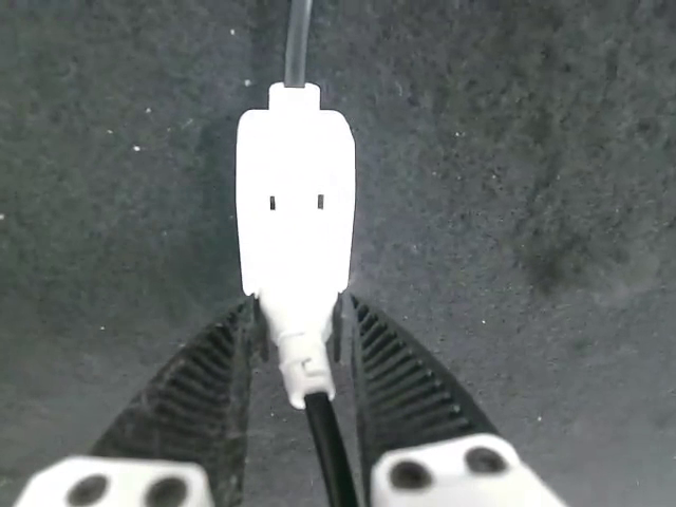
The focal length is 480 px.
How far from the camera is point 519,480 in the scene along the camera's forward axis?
73mm

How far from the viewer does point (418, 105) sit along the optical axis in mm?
128

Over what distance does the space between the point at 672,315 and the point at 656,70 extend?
0.353ft

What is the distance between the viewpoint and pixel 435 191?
14.3cm

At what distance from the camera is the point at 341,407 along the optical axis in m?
0.192

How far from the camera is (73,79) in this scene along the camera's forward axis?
0.367 feet

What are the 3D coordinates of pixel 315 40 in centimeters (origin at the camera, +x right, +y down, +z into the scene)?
(-0.4, -4.9, 11.5)

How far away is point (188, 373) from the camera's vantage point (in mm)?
98

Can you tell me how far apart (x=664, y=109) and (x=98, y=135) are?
0.157 m

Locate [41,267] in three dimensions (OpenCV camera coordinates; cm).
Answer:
(-8.2, 0.6, 13.6)

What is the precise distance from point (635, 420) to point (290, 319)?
0.670 ft

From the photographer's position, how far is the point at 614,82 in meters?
0.133

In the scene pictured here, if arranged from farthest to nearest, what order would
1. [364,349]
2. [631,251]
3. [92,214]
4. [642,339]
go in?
[642,339] → [631,251] → [92,214] → [364,349]

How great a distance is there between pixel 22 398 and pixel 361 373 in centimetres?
13.0

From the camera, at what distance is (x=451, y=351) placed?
0.603 feet

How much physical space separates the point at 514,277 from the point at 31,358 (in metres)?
0.162

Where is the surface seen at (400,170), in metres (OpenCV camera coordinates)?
(0.020, -0.022, 0.138)

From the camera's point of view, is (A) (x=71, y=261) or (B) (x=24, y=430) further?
(B) (x=24, y=430)

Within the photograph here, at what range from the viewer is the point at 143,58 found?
112 mm

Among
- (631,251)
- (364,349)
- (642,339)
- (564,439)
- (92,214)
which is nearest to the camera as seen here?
(364,349)

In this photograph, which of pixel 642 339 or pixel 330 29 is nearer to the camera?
pixel 330 29

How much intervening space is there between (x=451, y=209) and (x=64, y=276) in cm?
11.6

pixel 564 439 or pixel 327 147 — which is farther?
pixel 564 439
